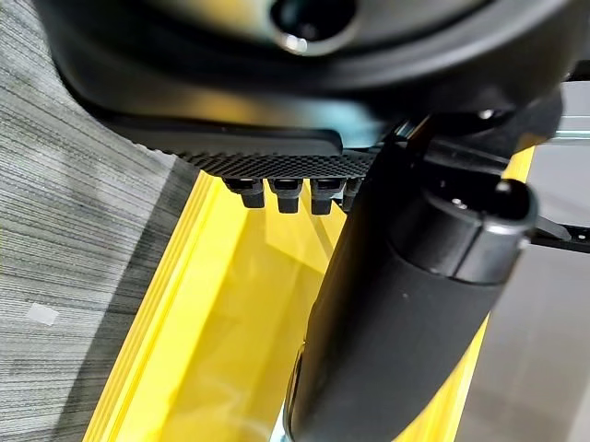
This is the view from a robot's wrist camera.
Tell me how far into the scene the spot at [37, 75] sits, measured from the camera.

409 mm

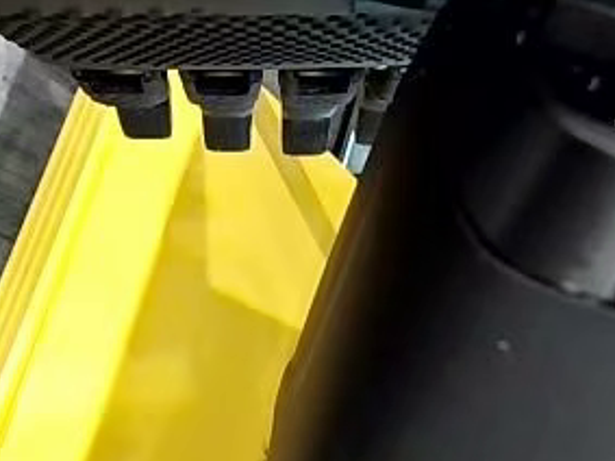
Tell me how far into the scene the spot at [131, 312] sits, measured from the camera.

489 mm

